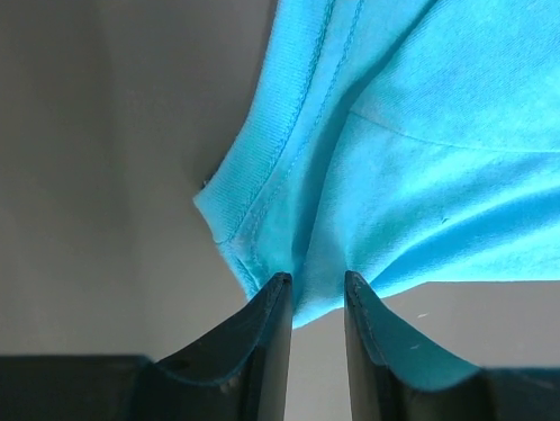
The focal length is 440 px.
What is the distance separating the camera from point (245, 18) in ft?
0.402

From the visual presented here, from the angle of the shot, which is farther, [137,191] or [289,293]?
[137,191]

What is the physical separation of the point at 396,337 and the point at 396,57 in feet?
0.269

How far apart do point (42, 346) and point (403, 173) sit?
0.165m

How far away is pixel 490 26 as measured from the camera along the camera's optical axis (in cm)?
12.2

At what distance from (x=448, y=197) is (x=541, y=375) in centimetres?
13.0

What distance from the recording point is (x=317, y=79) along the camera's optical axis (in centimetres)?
13.0

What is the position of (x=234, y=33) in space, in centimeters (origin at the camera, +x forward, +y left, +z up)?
(12.5, 1.2, 4.9)

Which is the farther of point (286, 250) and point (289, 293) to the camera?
point (286, 250)

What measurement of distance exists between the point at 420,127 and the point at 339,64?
1.28 inches

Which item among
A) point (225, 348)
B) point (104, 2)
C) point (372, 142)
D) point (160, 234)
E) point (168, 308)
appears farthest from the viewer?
point (168, 308)

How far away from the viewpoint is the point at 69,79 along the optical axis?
130 millimetres

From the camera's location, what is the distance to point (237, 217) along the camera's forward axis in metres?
0.152

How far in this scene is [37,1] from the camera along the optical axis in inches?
4.70

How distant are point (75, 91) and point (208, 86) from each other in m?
0.038

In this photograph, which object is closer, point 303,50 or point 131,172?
point 303,50

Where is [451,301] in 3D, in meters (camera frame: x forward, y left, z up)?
(0.188, -0.076, -0.040)

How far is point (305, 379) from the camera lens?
214 mm

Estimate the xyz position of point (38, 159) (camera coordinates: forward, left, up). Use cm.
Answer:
(14.4, 7.5, 1.6)

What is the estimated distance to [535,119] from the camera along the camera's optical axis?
0.137 m

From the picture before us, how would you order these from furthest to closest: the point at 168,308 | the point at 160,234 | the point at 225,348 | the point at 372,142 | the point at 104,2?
the point at 168,308 → the point at 160,234 → the point at 372,142 → the point at 104,2 → the point at 225,348

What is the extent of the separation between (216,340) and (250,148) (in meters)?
0.071

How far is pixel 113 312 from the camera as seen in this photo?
182 mm
